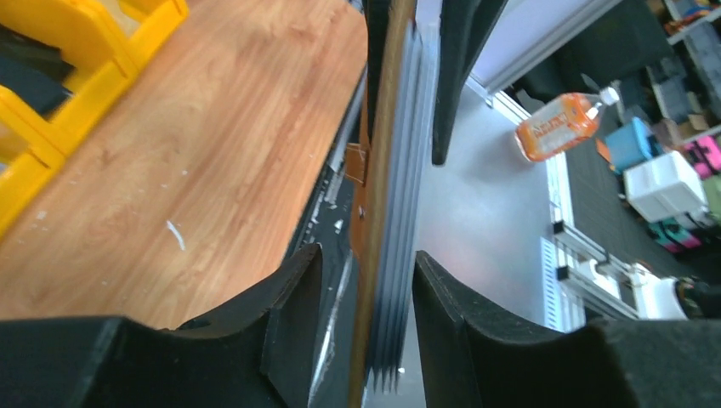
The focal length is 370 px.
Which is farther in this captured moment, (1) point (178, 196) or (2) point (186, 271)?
(1) point (178, 196)

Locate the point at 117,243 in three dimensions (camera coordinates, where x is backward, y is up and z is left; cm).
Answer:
(-33.7, -3.3, 23.1)

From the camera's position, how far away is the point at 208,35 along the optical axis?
1.588 ft

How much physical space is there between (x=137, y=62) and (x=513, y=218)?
647mm

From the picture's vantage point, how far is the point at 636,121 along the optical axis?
3.644 metres

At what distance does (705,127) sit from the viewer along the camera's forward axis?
11.807 ft

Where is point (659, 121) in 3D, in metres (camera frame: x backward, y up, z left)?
(-3.810, 0.903, -3.071)

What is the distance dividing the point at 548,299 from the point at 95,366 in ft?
2.480

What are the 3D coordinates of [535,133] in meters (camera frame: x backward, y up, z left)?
(-0.797, 0.163, -0.367)

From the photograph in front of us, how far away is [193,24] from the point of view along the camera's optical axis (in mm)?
477

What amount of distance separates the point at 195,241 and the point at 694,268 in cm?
455.2

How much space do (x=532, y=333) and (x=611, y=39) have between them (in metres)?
2.858

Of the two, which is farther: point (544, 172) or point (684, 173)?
point (684, 173)

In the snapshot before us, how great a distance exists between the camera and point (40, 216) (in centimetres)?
31.3

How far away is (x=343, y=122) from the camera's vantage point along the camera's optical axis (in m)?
0.560

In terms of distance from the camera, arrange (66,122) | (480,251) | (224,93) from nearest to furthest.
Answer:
(66,122), (224,93), (480,251)

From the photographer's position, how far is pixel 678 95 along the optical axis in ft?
13.081

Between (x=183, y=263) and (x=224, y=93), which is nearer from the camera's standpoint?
(x=183, y=263)

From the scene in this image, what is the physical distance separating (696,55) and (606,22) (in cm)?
270.6

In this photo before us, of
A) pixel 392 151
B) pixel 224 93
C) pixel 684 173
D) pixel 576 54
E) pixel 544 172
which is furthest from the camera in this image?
pixel 684 173

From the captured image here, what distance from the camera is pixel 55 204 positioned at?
322 mm

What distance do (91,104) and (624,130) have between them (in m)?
4.447

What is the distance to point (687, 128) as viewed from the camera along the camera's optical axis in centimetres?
372.4
